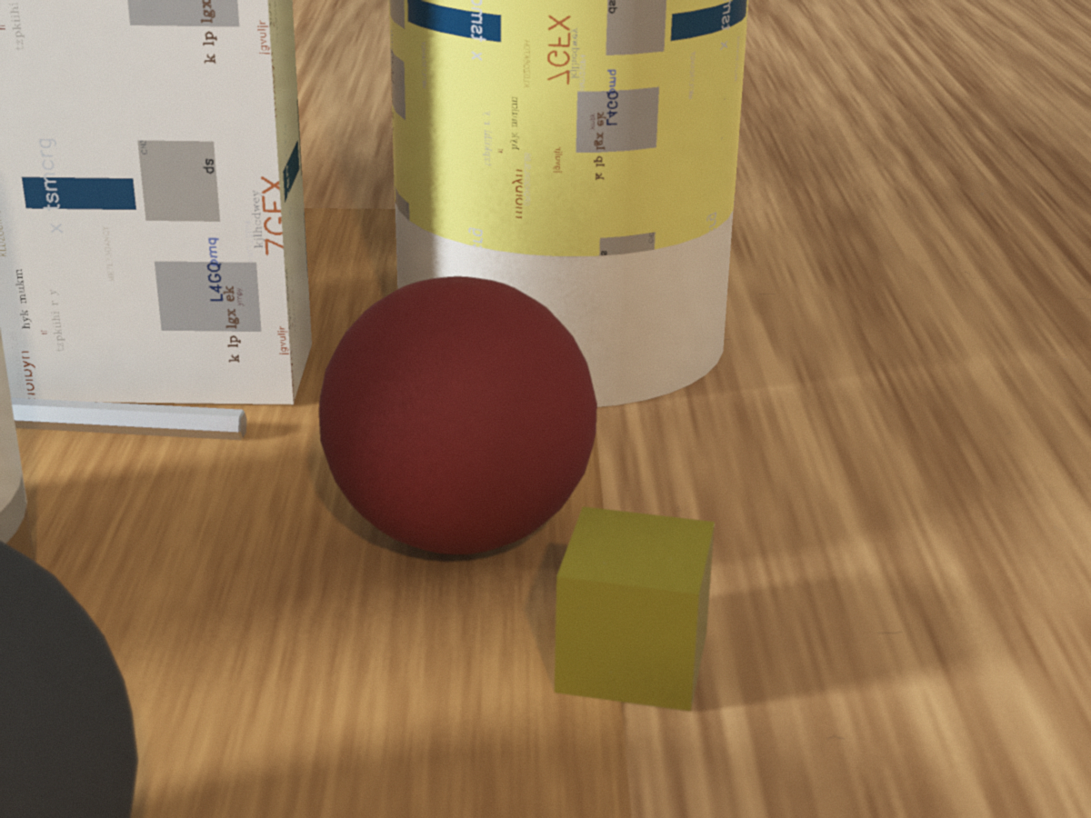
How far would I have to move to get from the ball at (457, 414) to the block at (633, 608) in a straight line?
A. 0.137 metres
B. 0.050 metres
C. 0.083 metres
B. 0.050 metres
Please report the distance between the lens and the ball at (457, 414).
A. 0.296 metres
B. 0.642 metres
A. 0.296 metres
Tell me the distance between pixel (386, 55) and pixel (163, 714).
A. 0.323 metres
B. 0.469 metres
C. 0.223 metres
B. 0.469 metres
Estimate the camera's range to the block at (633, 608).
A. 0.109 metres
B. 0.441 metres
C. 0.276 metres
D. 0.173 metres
C. 0.276 metres
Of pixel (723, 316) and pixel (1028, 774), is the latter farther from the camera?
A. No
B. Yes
A. No
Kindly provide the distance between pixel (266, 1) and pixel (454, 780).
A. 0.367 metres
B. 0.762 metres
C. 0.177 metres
C. 0.177 metres
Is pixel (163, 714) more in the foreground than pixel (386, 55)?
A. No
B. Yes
B. Yes
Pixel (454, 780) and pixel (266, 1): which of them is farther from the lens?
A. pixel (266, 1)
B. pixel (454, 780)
A. pixel (266, 1)
